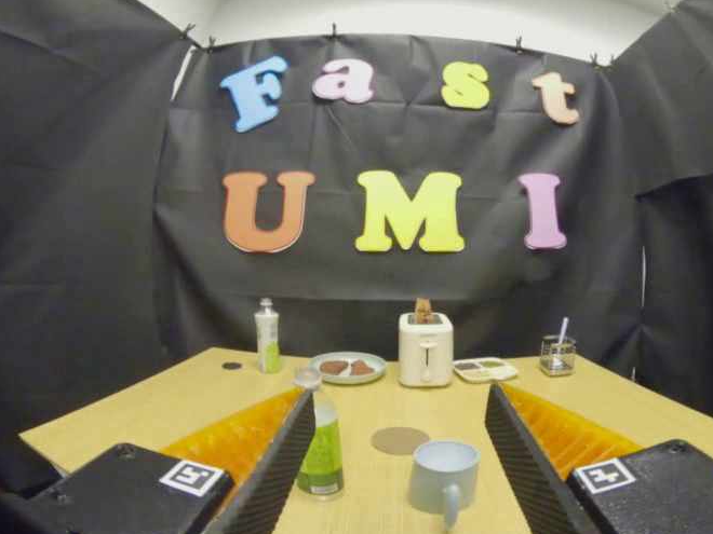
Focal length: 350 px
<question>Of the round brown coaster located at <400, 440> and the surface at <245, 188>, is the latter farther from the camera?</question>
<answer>yes</answer>
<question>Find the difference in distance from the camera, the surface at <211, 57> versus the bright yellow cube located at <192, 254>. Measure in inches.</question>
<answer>not in frame</answer>
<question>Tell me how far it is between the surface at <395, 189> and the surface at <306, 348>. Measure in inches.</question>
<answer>around 25.3 in</answer>
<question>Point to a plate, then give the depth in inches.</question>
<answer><348, 367>, 33.9 in</answer>
